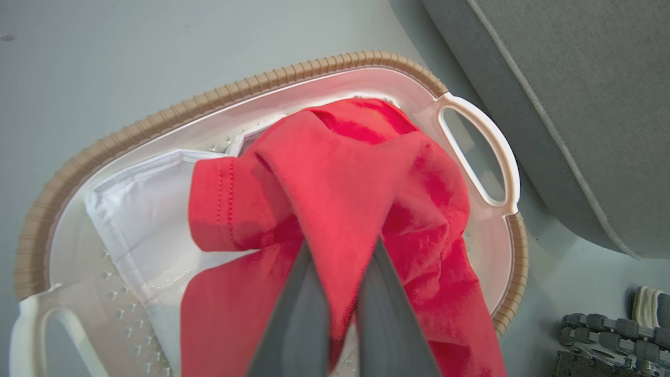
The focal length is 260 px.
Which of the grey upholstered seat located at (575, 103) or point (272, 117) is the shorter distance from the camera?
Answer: point (272, 117)
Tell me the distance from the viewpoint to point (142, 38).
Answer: 29.7 centimetres
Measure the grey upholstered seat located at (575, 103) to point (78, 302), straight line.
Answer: 46.4 centimetres
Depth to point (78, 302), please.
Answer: 12.2 centimetres
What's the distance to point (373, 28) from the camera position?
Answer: 41.5 centimetres
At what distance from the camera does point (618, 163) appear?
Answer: 27.8 centimetres
